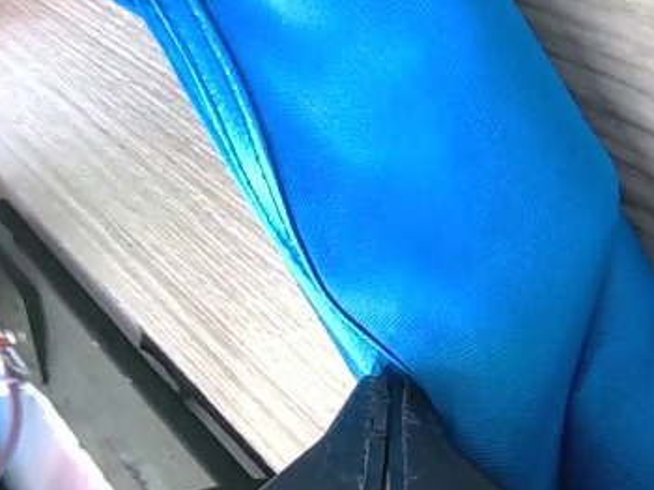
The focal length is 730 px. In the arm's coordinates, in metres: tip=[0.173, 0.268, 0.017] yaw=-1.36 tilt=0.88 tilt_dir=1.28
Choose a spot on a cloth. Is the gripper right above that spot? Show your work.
Cloth: at (383, 103)
Where the gripper would land: (419, 386)
Error right in the picture ≈ 0.002 m
Error up in the picture ≈ 0.061 m
Picture right, in the arm's axes = (cos(yaw), sin(yaw)) = (cos(-1.36), sin(-1.36)) = (0.209, -0.978)
Picture up, in the arm's axes = (-sin(yaw), cos(yaw)) = (0.978, 0.209)
Move = error right * picture right + error up * picture up = 0.002 * (0.209, -0.978) + 0.061 * (0.978, 0.209) = (0.060, 0.011) m
New position = tip + move = (0.173, 0.268) + (0.060, 0.011) = (0.233, 0.279) m
Distance to move = sqrt(0.060^2 + 0.011^2) = 0.061 m
Lined up (within 0.02 m)? 0.061 >= 0.02, so no
